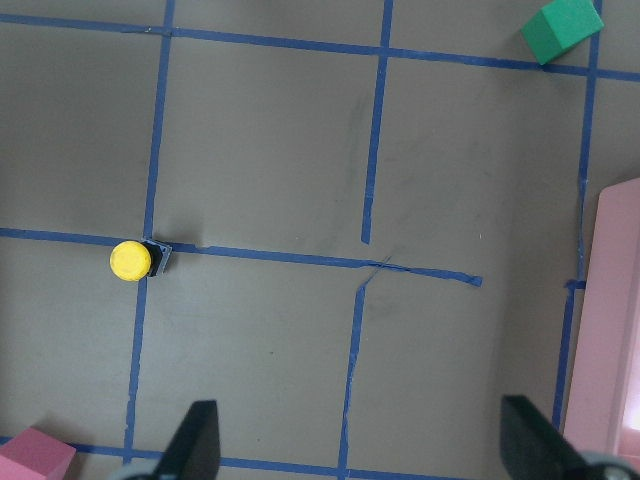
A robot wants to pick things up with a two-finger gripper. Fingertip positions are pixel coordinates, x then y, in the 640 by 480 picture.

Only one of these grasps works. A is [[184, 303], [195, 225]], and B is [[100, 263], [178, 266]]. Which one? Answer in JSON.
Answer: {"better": "B", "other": "misses"}

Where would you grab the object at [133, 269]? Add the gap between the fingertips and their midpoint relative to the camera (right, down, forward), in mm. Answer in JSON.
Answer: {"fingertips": [[135, 230], [144, 288]], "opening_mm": 60, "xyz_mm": [-183, 18, 470]}

